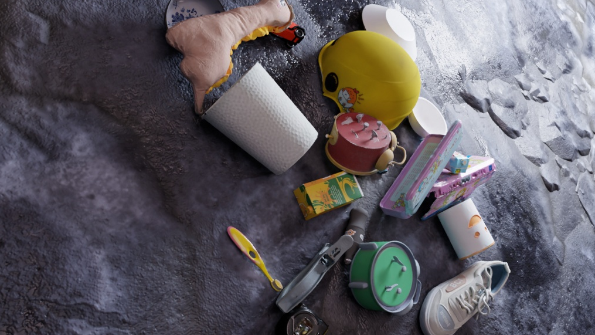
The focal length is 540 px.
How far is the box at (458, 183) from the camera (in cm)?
117.7
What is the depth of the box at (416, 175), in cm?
106.5
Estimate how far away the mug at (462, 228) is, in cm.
113.1
